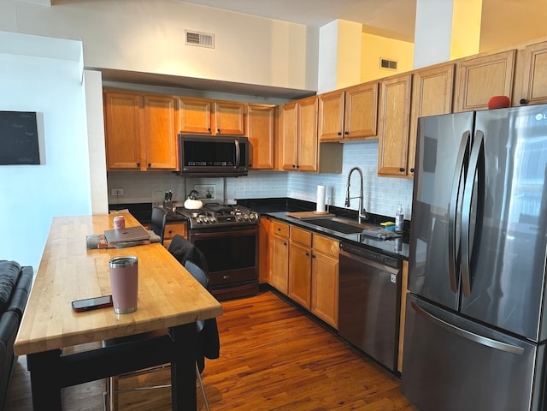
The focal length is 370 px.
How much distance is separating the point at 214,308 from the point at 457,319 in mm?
1336

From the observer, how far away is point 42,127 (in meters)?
3.92

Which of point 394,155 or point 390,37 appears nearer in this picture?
point 394,155

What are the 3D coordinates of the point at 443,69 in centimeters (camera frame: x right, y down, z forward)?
(109, -87, 236)

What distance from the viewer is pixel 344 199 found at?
390 cm

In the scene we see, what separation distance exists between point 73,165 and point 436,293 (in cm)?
386

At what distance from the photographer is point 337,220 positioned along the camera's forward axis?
369cm

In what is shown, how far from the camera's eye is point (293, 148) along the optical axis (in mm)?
4055

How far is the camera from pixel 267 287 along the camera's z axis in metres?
4.24

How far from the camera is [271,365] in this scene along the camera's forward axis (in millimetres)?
2680

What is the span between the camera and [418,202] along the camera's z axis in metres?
2.13

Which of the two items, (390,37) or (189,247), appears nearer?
(189,247)

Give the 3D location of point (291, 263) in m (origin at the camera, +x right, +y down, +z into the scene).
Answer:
(0.18, 0.57, 3.62)

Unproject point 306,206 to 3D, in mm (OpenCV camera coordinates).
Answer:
(407, 16, 4535)

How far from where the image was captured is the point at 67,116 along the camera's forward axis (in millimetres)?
4012

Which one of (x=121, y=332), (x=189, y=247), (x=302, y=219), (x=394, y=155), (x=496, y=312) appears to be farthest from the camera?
(x=302, y=219)

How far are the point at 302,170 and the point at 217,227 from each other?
1.08 meters

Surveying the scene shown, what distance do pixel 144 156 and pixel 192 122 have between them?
60 cm

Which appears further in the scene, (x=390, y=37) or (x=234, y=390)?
(x=390, y=37)

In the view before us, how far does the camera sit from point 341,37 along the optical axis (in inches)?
146

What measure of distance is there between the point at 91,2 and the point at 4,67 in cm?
144

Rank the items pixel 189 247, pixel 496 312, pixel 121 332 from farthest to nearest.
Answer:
pixel 189 247 → pixel 496 312 → pixel 121 332

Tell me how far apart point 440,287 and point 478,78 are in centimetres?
124
